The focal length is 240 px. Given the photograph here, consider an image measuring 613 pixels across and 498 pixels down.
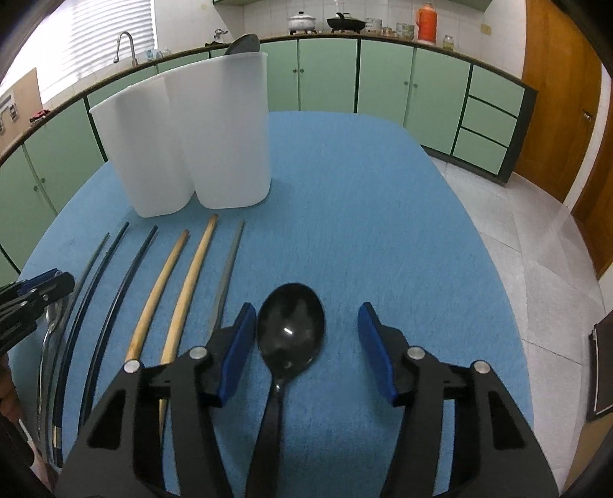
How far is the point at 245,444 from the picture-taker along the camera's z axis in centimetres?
8.0

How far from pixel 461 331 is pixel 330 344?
81 mm

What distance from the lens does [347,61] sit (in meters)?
1.180

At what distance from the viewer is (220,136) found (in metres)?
0.139

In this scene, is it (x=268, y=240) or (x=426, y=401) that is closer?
(x=426, y=401)

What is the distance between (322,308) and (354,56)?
168.3cm

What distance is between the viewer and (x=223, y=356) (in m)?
0.077

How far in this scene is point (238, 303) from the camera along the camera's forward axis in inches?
5.20

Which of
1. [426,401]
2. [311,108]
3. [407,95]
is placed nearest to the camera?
[426,401]

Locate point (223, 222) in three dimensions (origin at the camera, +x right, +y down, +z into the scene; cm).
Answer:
(-6.7, -2.3, 17.8)

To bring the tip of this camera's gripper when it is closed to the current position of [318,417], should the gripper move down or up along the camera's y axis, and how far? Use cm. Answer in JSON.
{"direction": "down", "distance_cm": 4.2}

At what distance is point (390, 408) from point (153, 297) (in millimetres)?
153

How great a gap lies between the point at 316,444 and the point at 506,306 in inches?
6.06

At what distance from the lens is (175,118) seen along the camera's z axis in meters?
0.126

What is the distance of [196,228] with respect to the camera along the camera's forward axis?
0.175m

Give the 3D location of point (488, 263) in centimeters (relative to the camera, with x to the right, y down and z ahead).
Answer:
(14.4, 1.0, 14.7)

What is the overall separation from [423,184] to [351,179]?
0.077 meters

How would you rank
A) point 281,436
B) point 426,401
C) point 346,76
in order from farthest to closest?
point 346,76, point 281,436, point 426,401

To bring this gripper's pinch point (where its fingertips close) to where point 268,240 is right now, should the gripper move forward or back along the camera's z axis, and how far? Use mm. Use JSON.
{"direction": "forward", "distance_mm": 35}

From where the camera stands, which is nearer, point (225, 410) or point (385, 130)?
point (225, 410)

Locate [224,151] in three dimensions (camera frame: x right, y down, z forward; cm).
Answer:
(-5.9, -7.1, 14.9)

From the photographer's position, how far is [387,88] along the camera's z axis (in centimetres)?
120.2

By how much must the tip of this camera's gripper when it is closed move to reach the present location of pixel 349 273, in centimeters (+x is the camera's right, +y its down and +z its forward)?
(2.5, -2.2, 1.6)

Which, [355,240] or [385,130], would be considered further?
[385,130]

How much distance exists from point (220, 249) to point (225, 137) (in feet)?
0.261

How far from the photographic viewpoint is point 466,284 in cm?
13.7

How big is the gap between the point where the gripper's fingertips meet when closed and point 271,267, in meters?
0.041
